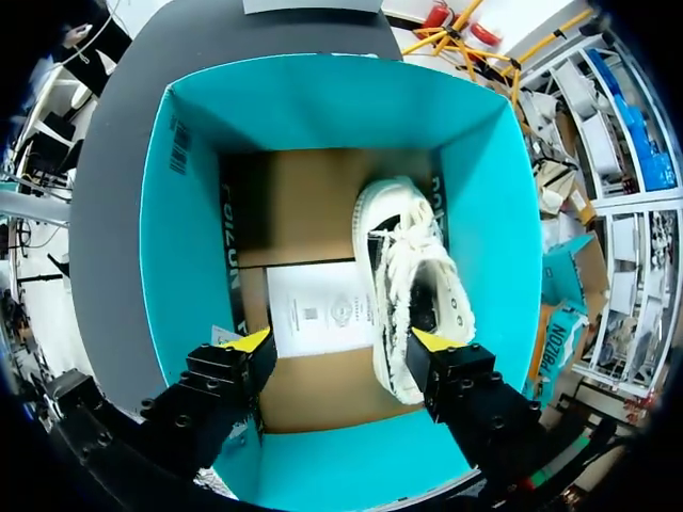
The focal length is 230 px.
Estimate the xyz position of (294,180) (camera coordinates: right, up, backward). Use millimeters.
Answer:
(-58, 85, -252)

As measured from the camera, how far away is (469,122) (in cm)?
18.2

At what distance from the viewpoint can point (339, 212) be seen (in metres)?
0.262

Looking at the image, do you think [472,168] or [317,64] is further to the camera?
[472,168]

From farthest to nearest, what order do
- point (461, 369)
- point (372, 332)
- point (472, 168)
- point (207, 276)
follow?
point (372, 332), point (472, 168), point (207, 276), point (461, 369)

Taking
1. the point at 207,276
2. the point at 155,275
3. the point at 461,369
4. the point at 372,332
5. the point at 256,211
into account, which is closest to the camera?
the point at 461,369

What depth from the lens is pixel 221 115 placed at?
0.146 metres

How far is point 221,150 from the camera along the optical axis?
20.7 centimetres

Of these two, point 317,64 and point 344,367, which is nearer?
point 317,64

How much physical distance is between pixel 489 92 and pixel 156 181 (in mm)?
271

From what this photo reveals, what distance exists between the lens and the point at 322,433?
24.6 cm

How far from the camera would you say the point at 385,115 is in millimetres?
185

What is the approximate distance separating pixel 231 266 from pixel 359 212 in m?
0.149

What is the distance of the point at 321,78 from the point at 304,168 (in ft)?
0.433

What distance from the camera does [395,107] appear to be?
0.560 feet

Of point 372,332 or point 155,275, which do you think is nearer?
point 155,275

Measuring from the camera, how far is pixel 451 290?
7.57 inches

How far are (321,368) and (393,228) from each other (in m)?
0.191

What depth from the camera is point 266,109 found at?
15.6cm

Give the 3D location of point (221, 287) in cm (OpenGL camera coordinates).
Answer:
(-11.5, -3.3, -19.0)

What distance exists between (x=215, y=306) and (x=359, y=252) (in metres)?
0.160

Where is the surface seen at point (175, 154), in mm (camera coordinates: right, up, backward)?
(-127, 75, -124)

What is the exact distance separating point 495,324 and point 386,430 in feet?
0.701
